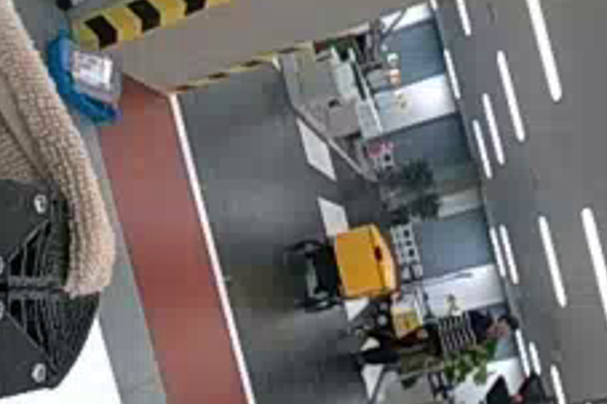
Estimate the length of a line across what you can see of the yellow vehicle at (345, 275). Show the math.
Real size ~ 50.8 cm
Edges: (337, 237), (351, 297)
Apparent size = sqrt((351 - 337)**2 + (297 - 237)**2) = 62 px
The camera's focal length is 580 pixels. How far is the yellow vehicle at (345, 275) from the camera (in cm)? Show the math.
Distance from the camera = focal length * real size / apparent size = 580 * 50.8 / 62 = 475.2 cm
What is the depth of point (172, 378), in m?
2.357
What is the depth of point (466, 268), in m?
14.873
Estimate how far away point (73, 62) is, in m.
2.042
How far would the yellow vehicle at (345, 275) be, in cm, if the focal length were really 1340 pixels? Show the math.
Distance from the camera = focal length * real size / apparent size = 1340 * 50.8 / 62 = 1097.9 cm
